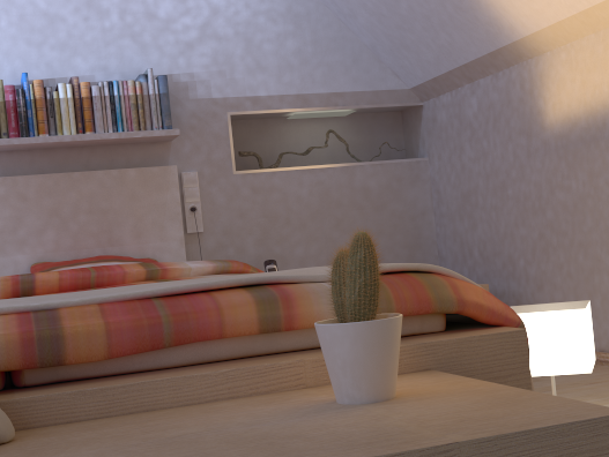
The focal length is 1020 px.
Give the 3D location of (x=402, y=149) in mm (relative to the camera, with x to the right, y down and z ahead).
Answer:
(531, -427, 5524)

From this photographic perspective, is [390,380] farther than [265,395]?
No

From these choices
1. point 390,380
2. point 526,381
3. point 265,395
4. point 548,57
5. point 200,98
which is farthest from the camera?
point 200,98

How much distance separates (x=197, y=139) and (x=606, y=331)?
2.13 metres

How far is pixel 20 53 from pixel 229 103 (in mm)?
970

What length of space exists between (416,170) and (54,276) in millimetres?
2213

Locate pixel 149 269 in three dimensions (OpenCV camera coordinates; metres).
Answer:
(-0.55, 0.15, 3.70)

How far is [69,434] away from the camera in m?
1.61

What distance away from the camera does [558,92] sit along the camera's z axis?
4.00 m

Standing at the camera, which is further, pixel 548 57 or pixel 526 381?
pixel 548 57

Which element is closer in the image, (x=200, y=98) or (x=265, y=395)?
(x=265, y=395)

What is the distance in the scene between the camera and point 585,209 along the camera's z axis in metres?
3.88

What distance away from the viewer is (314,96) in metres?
5.08

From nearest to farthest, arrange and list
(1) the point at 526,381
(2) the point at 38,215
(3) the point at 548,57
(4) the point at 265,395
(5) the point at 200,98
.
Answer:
(4) the point at 265,395
(1) the point at 526,381
(3) the point at 548,57
(2) the point at 38,215
(5) the point at 200,98

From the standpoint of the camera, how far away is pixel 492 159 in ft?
15.0

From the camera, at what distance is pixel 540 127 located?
4.15m

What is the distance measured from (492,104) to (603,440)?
3365 millimetres

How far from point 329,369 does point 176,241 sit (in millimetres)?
3180

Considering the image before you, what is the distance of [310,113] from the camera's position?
203 inches

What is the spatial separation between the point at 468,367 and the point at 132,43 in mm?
3292

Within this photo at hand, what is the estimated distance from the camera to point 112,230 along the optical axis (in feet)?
15.3

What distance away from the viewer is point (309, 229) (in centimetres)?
504

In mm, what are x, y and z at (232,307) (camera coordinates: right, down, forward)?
(-134, 149, 1928)
